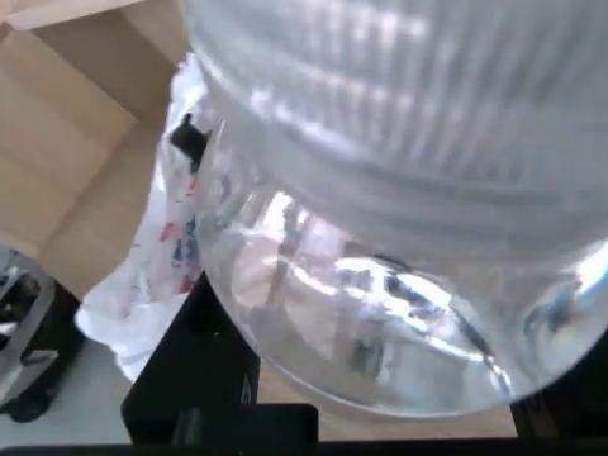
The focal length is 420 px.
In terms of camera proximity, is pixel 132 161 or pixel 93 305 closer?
pixel 93 305

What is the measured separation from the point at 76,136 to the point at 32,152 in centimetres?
8.1

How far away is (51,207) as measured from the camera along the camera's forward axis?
82.4cm

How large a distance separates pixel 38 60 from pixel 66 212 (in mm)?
280

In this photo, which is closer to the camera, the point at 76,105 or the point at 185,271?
the point at 185,271

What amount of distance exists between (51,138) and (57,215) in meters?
0.149

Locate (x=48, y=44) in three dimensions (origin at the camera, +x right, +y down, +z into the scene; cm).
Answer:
(-44.5, -32.1, 74.5)

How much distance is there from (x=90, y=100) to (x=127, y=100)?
0.066 m

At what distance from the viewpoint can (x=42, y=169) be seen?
798 mm

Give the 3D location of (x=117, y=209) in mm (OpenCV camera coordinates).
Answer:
(-322, -32, 738)

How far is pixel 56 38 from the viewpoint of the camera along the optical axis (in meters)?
0.751

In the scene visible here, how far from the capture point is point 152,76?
874mm

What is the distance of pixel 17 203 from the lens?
0.785m

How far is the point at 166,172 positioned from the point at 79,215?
0.360 meters

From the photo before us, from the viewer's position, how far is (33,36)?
0.735 meters

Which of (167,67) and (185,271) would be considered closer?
(185,271)

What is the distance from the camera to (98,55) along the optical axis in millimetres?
801

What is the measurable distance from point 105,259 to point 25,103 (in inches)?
12.99

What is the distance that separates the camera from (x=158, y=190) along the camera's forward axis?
0.550 meters

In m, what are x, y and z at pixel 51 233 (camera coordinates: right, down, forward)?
(-0.491, 0.011, 0.835)

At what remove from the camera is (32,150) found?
78.0 cm
